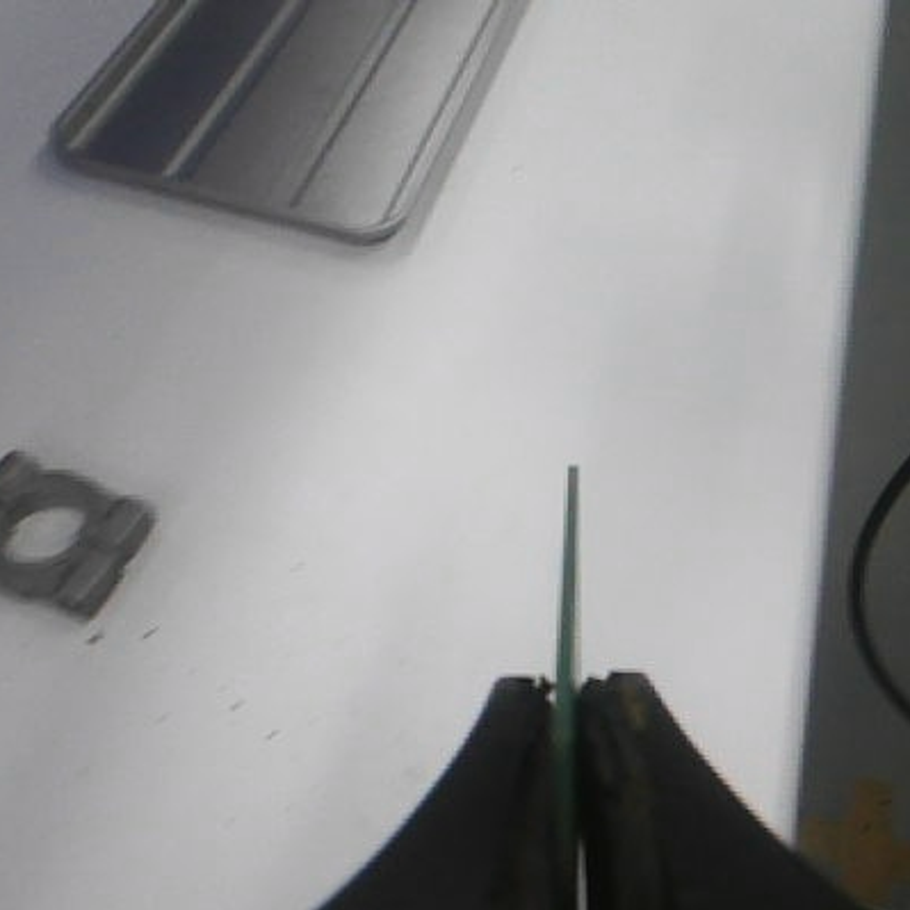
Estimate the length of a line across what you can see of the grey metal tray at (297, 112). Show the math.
True span ≈ 16.3 cm
Opposite edges: (60, 120), (461, 120)
Span in pixels = 461 - 60 = 401 px
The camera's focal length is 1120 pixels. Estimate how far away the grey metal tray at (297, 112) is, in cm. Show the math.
Distance from the camera = focal length * true span / span in pixels = 1120 * 16.3 / 401 = 45.5 cm
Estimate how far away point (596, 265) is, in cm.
45.4
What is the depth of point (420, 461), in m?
0.386
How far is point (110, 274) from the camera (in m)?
0.419
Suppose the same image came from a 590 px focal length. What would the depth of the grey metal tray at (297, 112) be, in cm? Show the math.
Distance from the camera = focal length * true span / span in pixels = 590 * 16.3 / 401 = 24.0 cm
